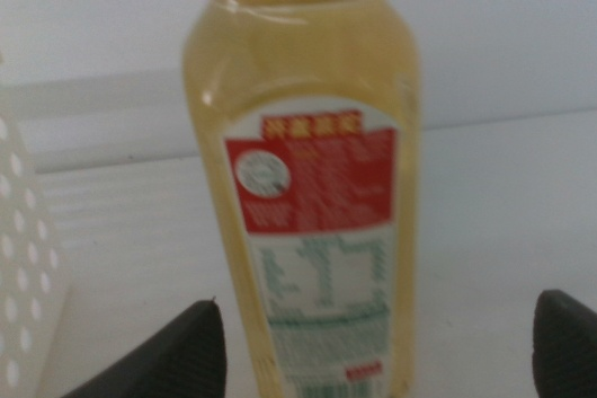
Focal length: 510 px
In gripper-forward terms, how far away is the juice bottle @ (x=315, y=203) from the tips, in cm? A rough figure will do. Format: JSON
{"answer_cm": 2}
